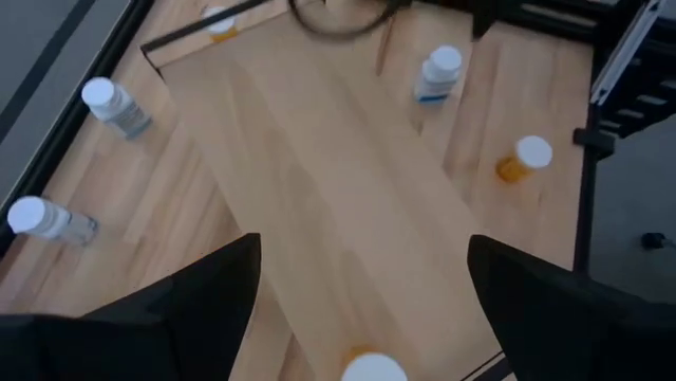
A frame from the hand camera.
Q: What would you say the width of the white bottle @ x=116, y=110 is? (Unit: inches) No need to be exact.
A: 2 inches
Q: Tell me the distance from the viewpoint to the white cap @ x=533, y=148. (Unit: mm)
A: 433 millimeters
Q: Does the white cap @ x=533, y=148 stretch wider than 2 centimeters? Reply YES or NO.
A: YES
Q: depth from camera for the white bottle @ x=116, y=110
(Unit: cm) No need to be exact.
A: 43 centimeters
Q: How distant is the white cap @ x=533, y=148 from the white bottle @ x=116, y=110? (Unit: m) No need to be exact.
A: 0.54 meters
